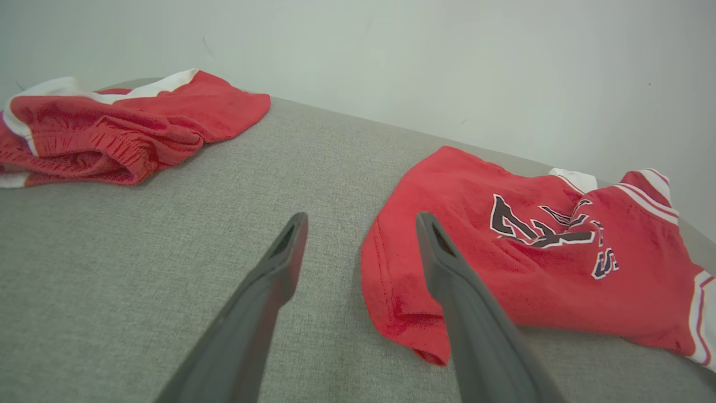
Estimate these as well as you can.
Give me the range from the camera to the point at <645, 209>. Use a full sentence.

The distance from the camera to the point at <645, 209> is 26.8cm.

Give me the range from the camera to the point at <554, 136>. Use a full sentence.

The distance from the camera to the point at <554, 136> is 63.2cm.

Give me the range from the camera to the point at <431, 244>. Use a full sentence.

The distance from the camera to the point at <431, 244> is 8.6cm.

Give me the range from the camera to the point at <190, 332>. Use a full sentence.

The distance from the camera to the point at <190, 332> is 13.9cm.

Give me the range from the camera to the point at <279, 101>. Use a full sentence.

The distance from the camera to the point at <279, 101> is 40.2cm.

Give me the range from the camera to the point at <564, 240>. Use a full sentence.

The distance from the camera to the point at <564, 240> is 22.0cm.

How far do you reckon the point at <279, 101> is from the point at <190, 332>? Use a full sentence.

In the real scene, the point at <279, 101> and the point at <190, 332> are separated by 33.7cm, point to point.

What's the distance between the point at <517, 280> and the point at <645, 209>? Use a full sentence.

In the real scene, the point at <517, 280> and the point at <645, 209> are separated by 22.7cm, point to point.

